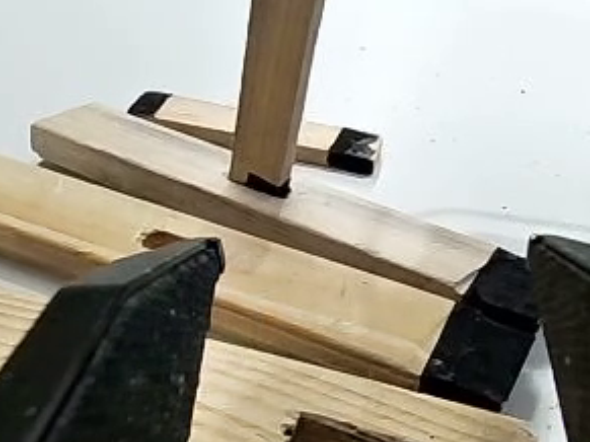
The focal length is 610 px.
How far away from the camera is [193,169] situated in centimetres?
26.9

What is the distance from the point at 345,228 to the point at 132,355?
0.18 metres

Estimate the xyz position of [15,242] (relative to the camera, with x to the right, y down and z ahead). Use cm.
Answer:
(-10.4, 0.8, 24.2)

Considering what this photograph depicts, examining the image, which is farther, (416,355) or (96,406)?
(416,355)

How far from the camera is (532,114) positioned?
14.74 inches

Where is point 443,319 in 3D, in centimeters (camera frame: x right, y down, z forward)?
(5.3, 3.5, 21.5)

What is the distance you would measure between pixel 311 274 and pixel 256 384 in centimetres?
5.4

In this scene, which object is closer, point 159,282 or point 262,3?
point 159,282

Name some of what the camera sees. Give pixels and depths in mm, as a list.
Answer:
- short crossbar (282, 23): 220 mm

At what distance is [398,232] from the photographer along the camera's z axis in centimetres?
24.8

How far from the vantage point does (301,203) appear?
10.14 inches

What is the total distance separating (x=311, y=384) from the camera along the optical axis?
0.622ft

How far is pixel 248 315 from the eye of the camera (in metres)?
0.22

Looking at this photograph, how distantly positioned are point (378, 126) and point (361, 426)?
21.2 cm

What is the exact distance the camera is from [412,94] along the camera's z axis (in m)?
0.39

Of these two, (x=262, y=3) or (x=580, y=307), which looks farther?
(x=262, y=3)

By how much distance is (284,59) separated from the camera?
8.92 inches

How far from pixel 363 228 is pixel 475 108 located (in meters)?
0.17
